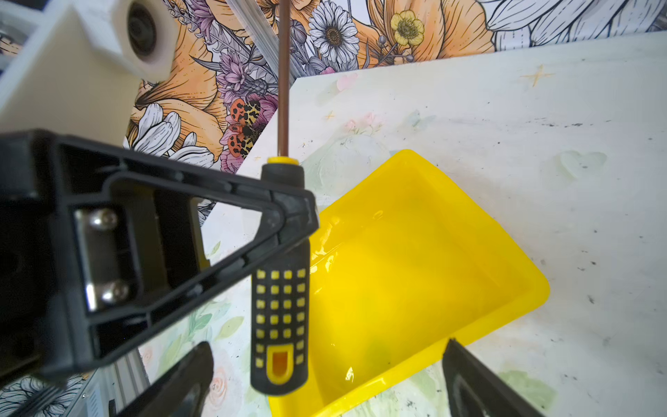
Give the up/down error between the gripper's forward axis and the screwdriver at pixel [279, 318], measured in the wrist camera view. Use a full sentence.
On the wrist cam picture, the screwdriver at pixel [279, 318] is away from where the fingers aim, vertically, by 0.014 m up.
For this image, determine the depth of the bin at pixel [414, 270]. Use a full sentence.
The camera sees the bin at pixel [414, 270] at a depth of 0.274 m.
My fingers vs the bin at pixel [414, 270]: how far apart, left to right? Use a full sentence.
The left/right gap between the gripper fingers and the bin at pixel [414, 270] measures 0.100 m to the right.
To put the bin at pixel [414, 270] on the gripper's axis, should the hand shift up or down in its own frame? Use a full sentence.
In the gripper frame, the vertical direction toward the bin at pixel [414, 270] is down.
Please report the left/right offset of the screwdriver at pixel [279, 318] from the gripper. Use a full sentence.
Laterally, the screwdriver at pixel [279, 318] lies away from the gripper tips by 0.019 m to the left.
